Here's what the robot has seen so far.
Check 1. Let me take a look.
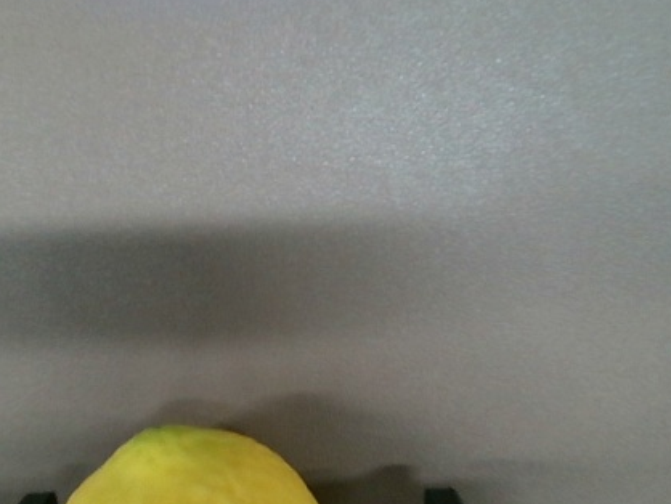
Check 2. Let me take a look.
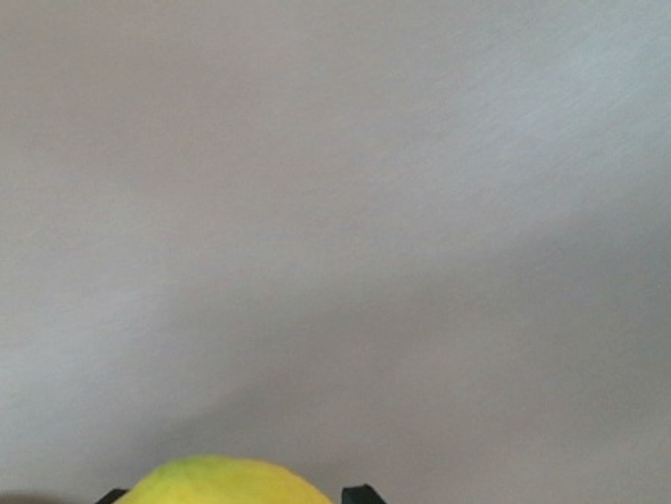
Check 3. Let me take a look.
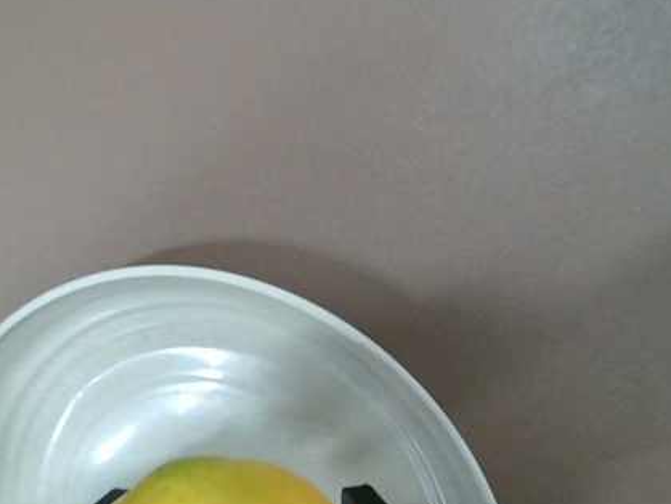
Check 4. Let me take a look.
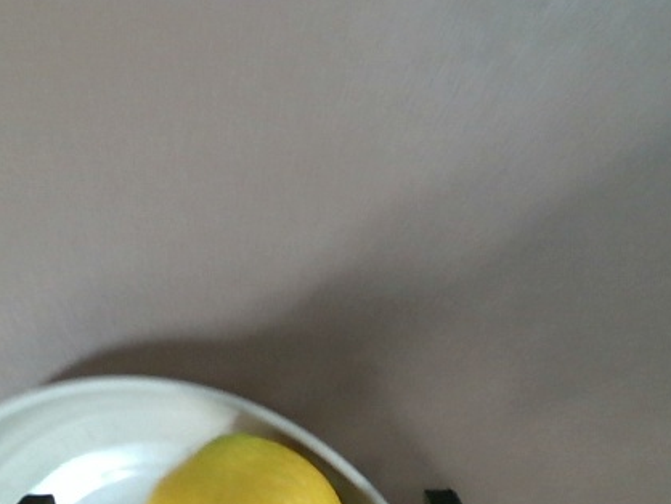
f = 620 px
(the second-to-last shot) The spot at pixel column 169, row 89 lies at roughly 20.5 cm from the camera.
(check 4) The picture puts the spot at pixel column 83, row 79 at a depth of 18.9 cm.
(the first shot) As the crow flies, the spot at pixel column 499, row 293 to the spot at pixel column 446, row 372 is 2.4 cm.
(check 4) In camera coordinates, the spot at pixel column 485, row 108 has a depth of 18.1 cm.
